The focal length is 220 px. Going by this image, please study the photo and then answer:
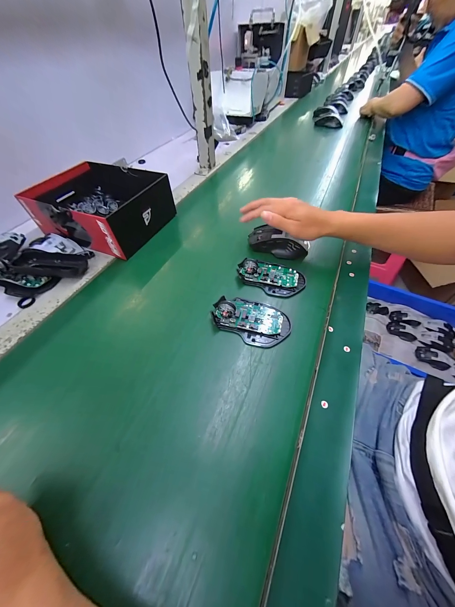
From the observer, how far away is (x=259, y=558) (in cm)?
19.5

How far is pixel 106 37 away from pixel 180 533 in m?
0.923

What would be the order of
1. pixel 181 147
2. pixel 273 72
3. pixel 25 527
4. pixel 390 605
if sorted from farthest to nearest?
1. pixel 273 72
2. pixel 181 147
3. pixel 390 605
4. pixel 25 527

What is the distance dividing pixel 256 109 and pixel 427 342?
1.159m

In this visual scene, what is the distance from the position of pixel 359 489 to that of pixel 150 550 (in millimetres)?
310

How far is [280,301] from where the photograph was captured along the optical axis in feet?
1.180

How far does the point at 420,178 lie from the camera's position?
91.8cm

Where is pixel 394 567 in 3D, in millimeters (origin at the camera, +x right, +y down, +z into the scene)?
(219, 347, 290)

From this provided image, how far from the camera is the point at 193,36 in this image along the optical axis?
1.535 ft

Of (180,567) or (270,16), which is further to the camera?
(270,16)

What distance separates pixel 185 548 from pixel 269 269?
0.359 metres

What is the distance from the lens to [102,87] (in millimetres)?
588

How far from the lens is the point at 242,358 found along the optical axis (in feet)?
0.986

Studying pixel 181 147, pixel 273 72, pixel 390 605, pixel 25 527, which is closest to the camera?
pixel 25 527

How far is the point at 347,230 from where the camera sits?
36.3 centimetres

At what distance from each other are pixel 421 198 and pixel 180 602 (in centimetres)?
150.9

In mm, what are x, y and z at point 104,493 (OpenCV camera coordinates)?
(-127, 196, 229)

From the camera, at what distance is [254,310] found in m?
0.341

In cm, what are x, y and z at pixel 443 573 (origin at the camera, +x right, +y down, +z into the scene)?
(26.6, 33.1, 27.1)

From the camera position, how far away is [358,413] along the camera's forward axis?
0.403 metres

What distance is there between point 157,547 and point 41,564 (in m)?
0.086

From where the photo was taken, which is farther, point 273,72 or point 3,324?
point 273,72
